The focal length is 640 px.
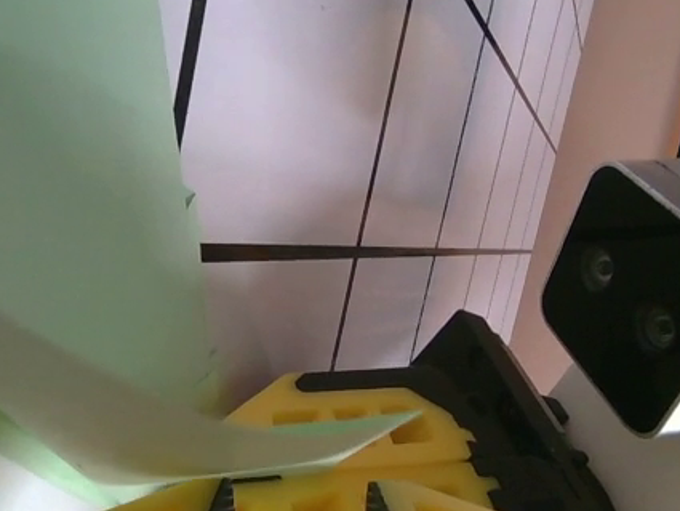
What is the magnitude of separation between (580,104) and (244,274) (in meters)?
0.651

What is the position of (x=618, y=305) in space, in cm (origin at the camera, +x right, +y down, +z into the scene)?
(5.4, 1.0, 12.6)

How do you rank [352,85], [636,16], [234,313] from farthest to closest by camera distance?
1. [636,16]
2. [352,85]
3. [234,313]

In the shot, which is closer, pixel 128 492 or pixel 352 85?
pixel 128 492

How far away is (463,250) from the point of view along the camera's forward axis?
0.353m

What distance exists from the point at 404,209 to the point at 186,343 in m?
0.129

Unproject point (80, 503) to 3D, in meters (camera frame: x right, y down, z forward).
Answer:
(-0.046, 0.044, 0.107)

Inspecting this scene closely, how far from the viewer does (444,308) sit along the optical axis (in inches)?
13.53

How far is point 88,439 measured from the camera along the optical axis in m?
0.097

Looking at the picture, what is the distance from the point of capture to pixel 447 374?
17.5 cm

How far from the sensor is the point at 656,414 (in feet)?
0.390

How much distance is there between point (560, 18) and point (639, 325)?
0.415m

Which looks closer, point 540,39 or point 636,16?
point 540,39

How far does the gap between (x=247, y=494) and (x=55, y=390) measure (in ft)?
0.132

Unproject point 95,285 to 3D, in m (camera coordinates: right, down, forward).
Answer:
(-0.040, 0.005, 0.099)

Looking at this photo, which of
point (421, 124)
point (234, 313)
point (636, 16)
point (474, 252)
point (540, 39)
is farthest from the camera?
point (636, 16)

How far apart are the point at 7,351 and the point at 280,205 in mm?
77

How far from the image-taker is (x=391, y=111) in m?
0.203

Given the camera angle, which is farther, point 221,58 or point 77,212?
point 221,58

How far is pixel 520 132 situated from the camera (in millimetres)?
430

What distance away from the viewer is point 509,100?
37.1cm

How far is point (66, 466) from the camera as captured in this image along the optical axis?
101mm

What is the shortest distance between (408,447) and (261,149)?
70 mm
